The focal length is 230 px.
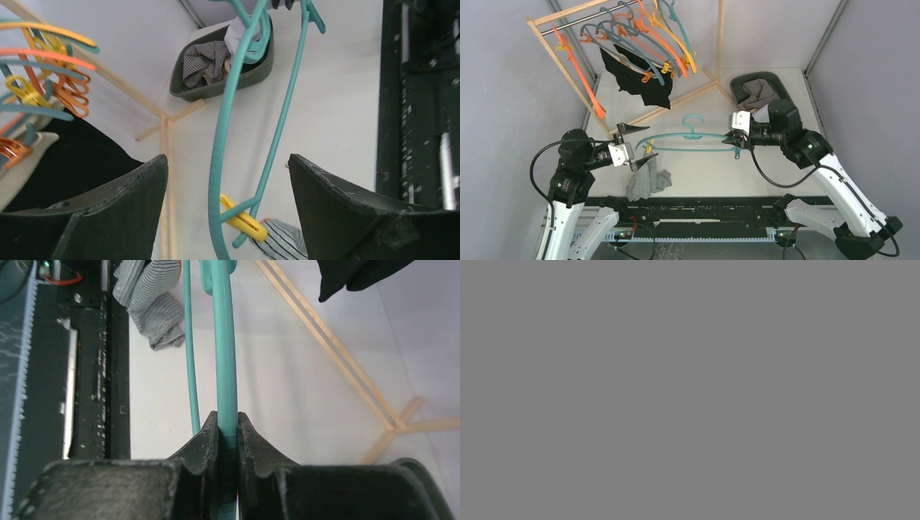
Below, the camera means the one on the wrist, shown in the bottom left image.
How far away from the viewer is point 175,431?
1.403ft

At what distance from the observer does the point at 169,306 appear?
18.25 inches

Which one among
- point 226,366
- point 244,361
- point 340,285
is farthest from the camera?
point 244,361

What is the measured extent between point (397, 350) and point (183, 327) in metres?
0.593

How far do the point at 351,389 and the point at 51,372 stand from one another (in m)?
0.625

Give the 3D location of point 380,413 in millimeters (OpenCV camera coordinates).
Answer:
(361, 57, 561)

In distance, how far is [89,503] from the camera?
0.103 feet

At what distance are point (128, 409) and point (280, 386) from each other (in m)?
0.311

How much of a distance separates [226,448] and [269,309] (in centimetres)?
52.0

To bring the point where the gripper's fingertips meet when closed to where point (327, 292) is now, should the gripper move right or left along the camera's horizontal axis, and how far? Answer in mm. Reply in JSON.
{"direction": "right", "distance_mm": 152}

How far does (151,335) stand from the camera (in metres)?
0.443

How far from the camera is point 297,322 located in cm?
58.2

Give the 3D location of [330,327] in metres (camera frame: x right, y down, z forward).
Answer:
(0.258, -0.162, 0.607)

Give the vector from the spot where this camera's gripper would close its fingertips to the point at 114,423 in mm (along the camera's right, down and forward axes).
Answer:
(-203, 42, 258)

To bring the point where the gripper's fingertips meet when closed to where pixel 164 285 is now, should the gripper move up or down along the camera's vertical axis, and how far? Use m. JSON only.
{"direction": "up", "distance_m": 0.180}

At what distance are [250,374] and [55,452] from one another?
1.216ft

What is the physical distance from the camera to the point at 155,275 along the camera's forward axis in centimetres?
33.8

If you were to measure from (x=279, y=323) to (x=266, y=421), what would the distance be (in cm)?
24.4

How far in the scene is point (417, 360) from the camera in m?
0.614

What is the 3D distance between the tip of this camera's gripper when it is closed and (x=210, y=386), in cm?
32.3

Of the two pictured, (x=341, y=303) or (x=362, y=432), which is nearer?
(x=362, y=432)

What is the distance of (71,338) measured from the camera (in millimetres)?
419

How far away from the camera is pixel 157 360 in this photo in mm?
454

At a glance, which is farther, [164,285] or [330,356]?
[330,356]

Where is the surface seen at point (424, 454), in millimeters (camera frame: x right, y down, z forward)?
(476, 160, 571)

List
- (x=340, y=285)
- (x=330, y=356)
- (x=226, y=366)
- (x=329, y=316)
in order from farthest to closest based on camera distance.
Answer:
1. (x=329, y=316)
2. (x=330, y=356)
3. (x=340, y=285)
4. (x=226, y=366)

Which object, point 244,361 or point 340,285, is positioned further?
point 244,361
